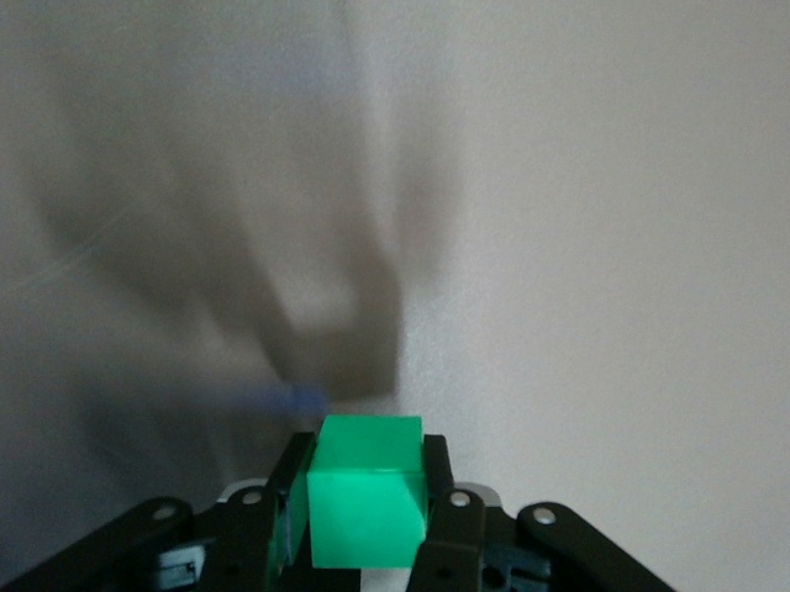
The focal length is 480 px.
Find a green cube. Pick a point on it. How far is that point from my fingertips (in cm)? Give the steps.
Where the fingertips would meet: pixel (368, 481), depth: about 16.4 cm
Green cube: pixel (365, 475), depth: about 13.9 cm
Ahead = object depth - fingertip depth = 13.9 - 16.4 = -2.5 cm
Right of the fingertips: about 0.1 cm
Down from the fingertips: about -1.2 cm
Total distance = sqrt(ahead^2 + right^2 + down^2) = sqrt((-2.5)^2 + 0.1^2 + (-1.2)^2) = 2.8 cm
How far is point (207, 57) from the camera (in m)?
0.14
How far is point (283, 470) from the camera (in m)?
0.13
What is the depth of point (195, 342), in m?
0.19
